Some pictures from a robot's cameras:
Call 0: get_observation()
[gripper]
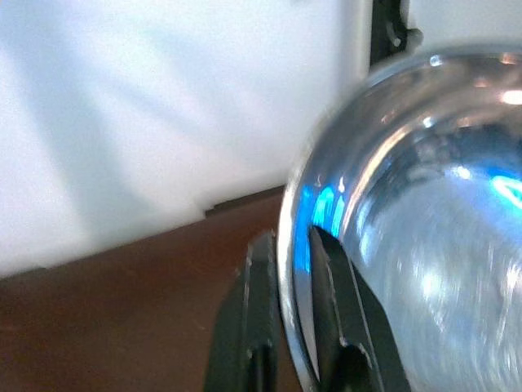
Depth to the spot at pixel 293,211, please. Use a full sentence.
From where the picture was taken, the spot at pixel 293,211 is about 96 mm away.
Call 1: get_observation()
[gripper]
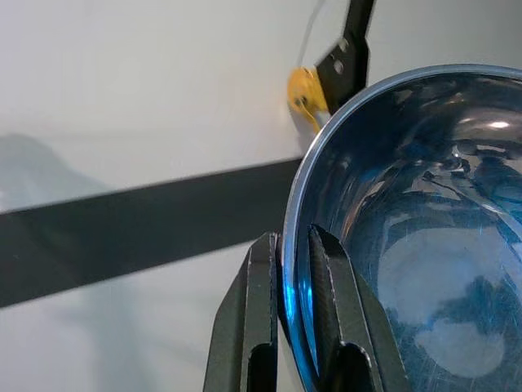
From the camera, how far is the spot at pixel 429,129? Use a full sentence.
The camera is separated from the spot at pixel 429,129 by 142 mm.
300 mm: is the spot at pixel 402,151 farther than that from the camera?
No
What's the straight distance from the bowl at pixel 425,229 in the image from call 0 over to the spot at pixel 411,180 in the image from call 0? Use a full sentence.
As the crow flies, the bowl at pixel 425,229 in the image from call 0 to the spot at pixel 411,180 in the image from call 0 is 22 mm.
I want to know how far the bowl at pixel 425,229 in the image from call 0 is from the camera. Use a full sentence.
From the look of it, the bowl at pixel 425,229 in the image from call 0 is 135 mm from the camera.
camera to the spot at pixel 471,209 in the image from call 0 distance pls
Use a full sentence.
The spot at pixel 471,209 in the image from call 0 sits 139 mm from the camera.
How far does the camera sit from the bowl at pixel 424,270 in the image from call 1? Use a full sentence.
Measured from the camera, the bowl at pixel 424,270 in the image from call 1 is 140 mm away.
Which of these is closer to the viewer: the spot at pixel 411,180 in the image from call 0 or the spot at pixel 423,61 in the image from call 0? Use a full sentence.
Of the spot at pixel 411,180 in the image from call 0 and the spot at pixel 423,61 in the image from call 0, the one in front from the camera's view is the spot at pixel 423,61 in the image from call 0.
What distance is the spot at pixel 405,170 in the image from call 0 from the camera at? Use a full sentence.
The spot at pixel 405,170 in the image from call 0 is at a depth of 142 mm.
